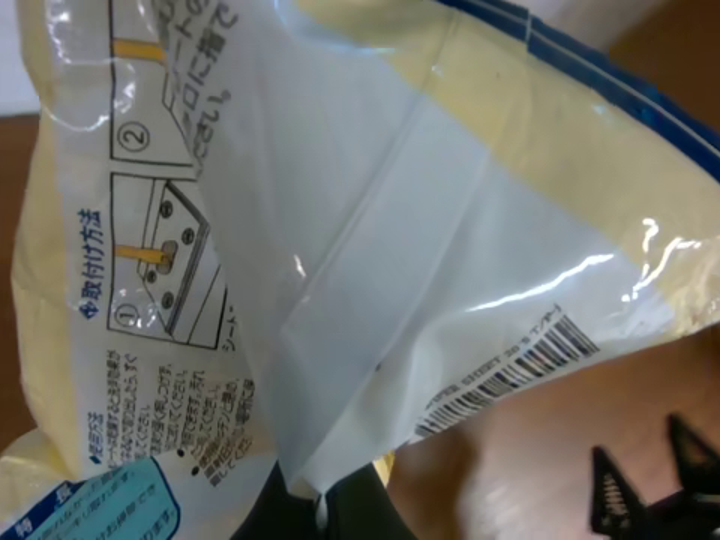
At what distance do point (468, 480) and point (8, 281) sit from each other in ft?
1.756

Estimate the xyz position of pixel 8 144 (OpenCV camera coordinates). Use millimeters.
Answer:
(-355, -127, 465)

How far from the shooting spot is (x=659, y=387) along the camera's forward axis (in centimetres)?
78.2

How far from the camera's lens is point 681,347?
0.837 meters

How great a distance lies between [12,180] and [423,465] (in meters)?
0.530

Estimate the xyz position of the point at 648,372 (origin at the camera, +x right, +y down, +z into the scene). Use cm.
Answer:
(44.7, 16.0, 78.1)

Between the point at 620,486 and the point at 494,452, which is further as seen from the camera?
the point at 494,452

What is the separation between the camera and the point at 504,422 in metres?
0.629

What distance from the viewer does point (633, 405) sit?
2.439 feet

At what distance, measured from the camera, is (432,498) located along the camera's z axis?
55.4 centimetres

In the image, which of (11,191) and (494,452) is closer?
(11,191)

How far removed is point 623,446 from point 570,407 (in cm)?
10.4

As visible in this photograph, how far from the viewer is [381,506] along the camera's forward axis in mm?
65

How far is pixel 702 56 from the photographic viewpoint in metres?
0.845

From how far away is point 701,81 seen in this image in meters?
0.852

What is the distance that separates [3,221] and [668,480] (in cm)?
90.6

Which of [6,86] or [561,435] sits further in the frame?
[561,435]

